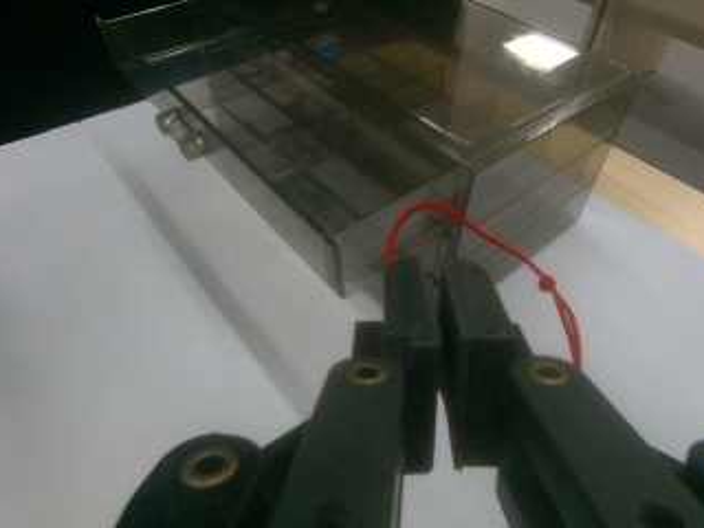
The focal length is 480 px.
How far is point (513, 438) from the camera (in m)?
0.071
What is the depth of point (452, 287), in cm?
8.9
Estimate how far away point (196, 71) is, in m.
0.322
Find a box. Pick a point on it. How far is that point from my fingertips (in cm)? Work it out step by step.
Where the fingertips would meet: pixel (426, 291), depth: about 11.2 cm
Box: pixel (381, 111), depth: about 22.2 cm
Ahead = object depth - fingertip depth = 22.2 - 11.2 = 11.0 cm
Right of the fingertips: about -1.2 cm
Down from the fingertips: about -7.7 cm
Distance = sqrt(ahead^2 + right^2 + down^2) = sqrt(11.0^2 + (-1.2)^2 + (-7.7)^2) = 13.5 cm
